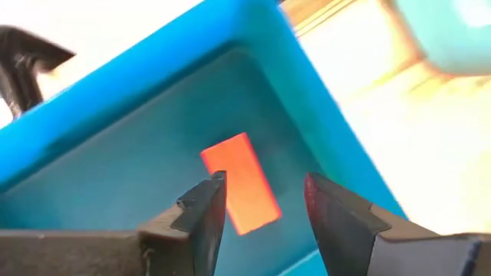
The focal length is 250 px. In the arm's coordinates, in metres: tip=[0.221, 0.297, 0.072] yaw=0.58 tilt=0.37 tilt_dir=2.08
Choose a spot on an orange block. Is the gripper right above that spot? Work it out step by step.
Orange block: at (253, 207)
Going straight down, the gripper lands at: (261, 172)
Gap right in the picture ≈ -0.005 m
Gap up in the picture ≈ -0.023 m
Picture right, in the arm's axes = (cos(yaw), sin(yaw)) = (cos(0.58), sin(0.58)) = (0.836, 0.548)
Picture up, in the arm's axes = (-sin(yaw), cos(yaw)) = (-0.548, 0.836)
Move = gap right · picture right + gap up · picture up = -0.005 · (0.836, 0.548) + (-0.023) · (-0.548, 0.836) = (0.008, -0.022) m
Goal = tip + move = (0.221, 0.297) + (0.008, -0.022) = (0.229, 0.275) m
Length of the move = √(0.008² + (-0.022)²) = 0.023 m
Lined up (within 0.02 m)? 0.023 ≥ 0.02, so no
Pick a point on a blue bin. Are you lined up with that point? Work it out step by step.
Blue bin: at (215, 80)
Going straight down, the gripper lands at: (261, 172)
Gap right in the picture ≈ -0.031 m
Gap up in the picture ≈ 0.066 m
Picture right, in the arm's axes = (cos(yaw), sin(yaw)) = (cos(0.58), sin(0.58)) = (0.836, 0.548)
Picture up, in the arm's axes = (-sin(yaw), cos(yaw)) = (-0.548, 0.836)
Move = gap right · picture right + gap up · picture up = -0.031 · (0.836, 0.548) + 0.066 · (-0.548, 0.836) = (-0.062, 0.038) m
Goal = tip + move = (0.221, 0.297) + (-0.062, 0.038) = (0.159, 0.335) m
Length of the move = √((-0.062)² + 0.038²) = 0.073 m
Lined up (within 0.02 m)? 0.073 ≥ 0.02, so no
